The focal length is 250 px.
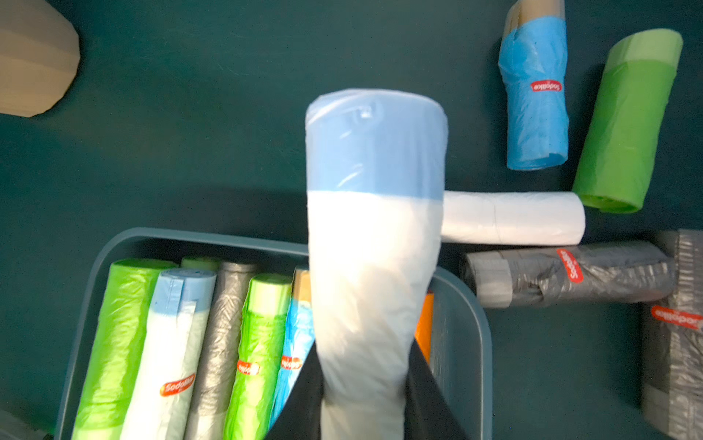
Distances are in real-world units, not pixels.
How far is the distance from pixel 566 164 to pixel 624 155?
4.7 cm

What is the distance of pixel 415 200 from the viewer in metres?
0.067

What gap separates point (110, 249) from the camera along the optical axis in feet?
0.754

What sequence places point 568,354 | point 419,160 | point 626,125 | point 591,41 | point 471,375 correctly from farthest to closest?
point 591,41 > point 568,354 > point 626,125 > point 471,375 > point 419,160

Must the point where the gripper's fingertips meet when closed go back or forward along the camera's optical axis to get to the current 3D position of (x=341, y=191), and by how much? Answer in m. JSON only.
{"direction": "back", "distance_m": 0.025}

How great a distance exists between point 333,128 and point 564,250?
247mm

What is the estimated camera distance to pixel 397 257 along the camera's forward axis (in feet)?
0.222

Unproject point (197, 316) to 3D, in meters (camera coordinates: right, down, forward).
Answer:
(-0.132, 0.086, 0.214)

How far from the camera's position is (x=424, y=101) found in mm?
68

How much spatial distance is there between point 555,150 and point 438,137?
8.41 inches

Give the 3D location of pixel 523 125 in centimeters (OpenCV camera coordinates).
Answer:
(16.0, -7.3, 22.7)

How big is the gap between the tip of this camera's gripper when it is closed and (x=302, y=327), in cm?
14.1

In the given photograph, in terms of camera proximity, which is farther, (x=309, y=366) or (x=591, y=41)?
(x=591, y=41)

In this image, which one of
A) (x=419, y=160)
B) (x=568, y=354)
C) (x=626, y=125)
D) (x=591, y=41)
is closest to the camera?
(x=419, y=160)

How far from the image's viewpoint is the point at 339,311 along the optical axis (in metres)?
0.073

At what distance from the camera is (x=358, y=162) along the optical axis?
67 millimetres

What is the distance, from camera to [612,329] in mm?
232

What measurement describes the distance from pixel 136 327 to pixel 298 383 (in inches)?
8.77

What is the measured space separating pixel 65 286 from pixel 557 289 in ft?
1.800

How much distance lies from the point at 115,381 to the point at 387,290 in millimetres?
267

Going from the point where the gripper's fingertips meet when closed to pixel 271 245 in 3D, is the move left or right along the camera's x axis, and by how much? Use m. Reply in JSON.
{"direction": "left", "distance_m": 0.070}

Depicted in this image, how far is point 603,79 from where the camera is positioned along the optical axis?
23.9cm

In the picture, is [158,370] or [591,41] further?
[591,41]

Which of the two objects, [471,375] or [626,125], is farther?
[626,125]

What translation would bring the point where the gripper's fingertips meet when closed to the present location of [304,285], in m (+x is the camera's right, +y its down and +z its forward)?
(-0.046, 0.012, 0.130)

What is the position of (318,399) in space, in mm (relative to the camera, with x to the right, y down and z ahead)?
(-9, 49, 69)

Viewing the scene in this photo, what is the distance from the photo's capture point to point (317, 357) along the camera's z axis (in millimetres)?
77
